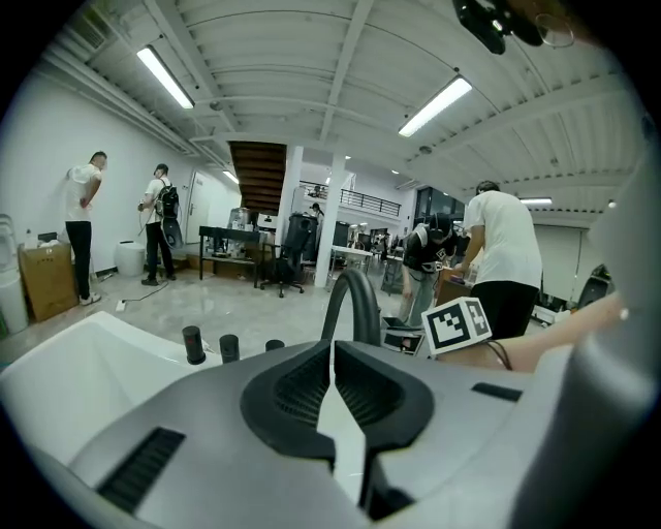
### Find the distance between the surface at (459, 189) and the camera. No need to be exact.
roughly 324 centimetres

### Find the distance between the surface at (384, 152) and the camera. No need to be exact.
roughly 277 centimetres

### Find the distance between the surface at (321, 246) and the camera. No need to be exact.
roughly 283 centimetres

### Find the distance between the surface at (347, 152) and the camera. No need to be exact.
roughly 265 centimetres

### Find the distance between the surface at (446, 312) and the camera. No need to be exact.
roughly 20 centimetres

